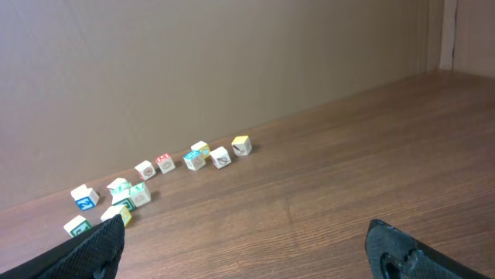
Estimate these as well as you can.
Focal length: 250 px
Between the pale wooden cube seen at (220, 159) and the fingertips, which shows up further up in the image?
the pale wooden cube seen at (220, 159)

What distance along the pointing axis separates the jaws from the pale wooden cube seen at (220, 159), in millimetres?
372mm

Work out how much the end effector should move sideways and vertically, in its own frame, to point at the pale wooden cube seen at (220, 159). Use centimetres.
5.1cm left; 17.6cm down

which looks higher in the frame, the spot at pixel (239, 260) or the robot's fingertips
the robot's fingertips

